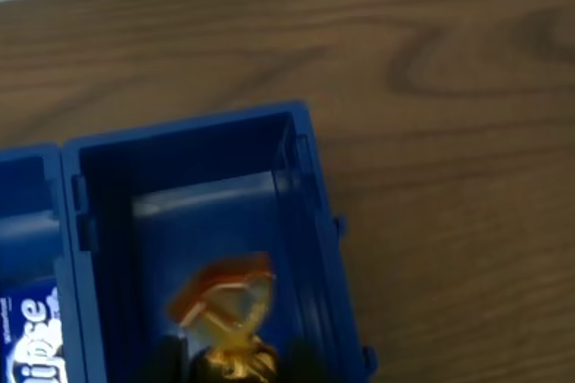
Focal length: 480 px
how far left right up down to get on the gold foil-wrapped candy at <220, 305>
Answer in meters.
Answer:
left 0.004 m, then up 0.015 m
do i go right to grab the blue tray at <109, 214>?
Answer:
nope
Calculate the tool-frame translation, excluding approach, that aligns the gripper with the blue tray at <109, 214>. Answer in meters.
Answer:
left 0.061 m, then down 0.035 m
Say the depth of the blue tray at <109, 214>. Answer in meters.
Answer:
0.210 m
